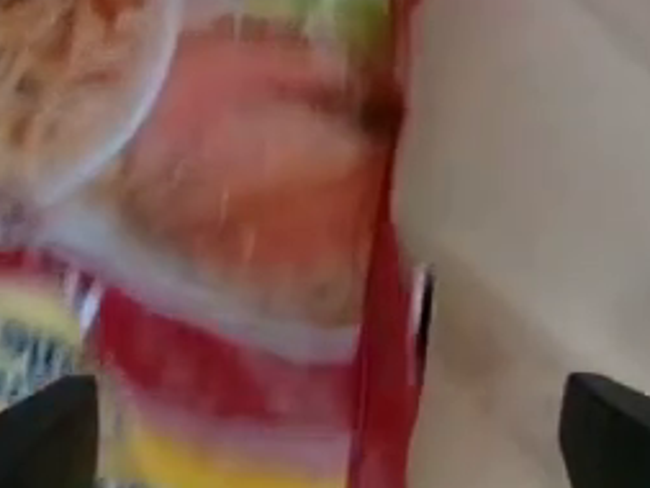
How far is point <394, 32> to point <381, 52> in mm?
=> 3 millimeters
Point <345, 299> — depth in mm?
=> 116 millimeters
Checking: how far is point <134, 65> from point <530, 342> in mm?
=> 76 millimeters
How far into the scene is point <381, 52>, counting from the camera in mm?
=> 112 millimeters
In this picture, how far from the camera is point <70, 80> in mm?
=> 119 millimeters
Point <134, 65> and point <530, 342>: which of them is farther from the lens?
=> point <530, 342>
What depth does the camera see point <21, 319> at in mm?
=> 130 millimeters
